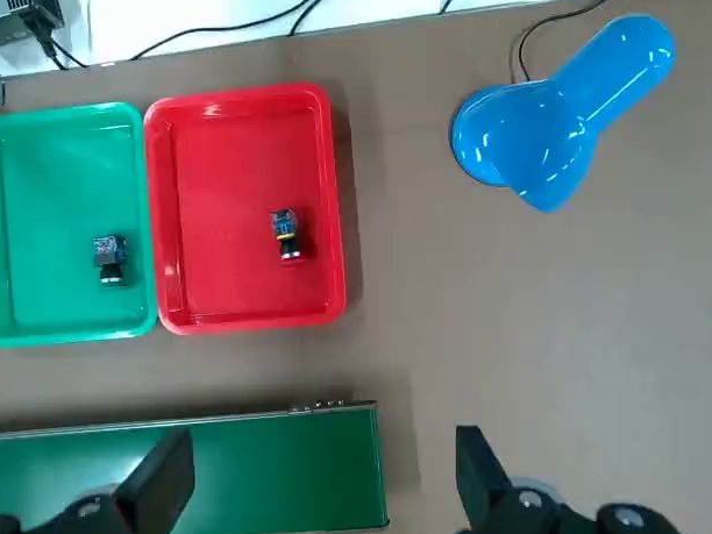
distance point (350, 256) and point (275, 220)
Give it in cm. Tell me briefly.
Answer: Going straight from point (350, 256) to point (275, 220) covers 11.7 cm.
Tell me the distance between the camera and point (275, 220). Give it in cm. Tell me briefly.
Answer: The range from the camera to point (275, 220) is 60.9 cm.
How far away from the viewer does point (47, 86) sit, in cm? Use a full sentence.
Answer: The distance from the camera to point (47, 86) comes out to 66.8 cm.
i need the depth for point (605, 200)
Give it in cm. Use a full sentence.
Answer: From the viewpoint of this photo, point (605, 200) is 62.5 cm away.
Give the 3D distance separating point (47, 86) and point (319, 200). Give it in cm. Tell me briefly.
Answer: Between point (47, 86) and point (319, 200), the distance is 44.7 cm.
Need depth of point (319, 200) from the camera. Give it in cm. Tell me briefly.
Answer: The z-distance from the camera to point (319, 200) is 64.2 cm.
